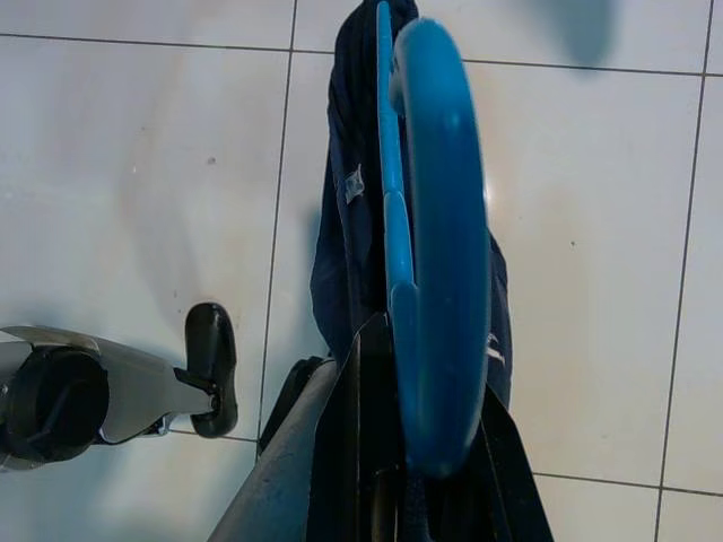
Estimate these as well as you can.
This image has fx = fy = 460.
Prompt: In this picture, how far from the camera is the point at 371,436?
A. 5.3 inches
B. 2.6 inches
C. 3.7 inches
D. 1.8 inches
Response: B.

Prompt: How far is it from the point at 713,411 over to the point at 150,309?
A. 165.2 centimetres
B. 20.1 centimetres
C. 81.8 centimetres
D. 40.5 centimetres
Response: C.

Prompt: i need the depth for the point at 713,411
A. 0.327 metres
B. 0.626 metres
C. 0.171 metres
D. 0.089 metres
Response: B.

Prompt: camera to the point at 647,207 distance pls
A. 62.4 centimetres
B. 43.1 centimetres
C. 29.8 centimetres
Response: A.

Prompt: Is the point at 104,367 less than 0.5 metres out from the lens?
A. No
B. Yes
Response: B.

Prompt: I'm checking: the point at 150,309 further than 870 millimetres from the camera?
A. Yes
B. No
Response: B.

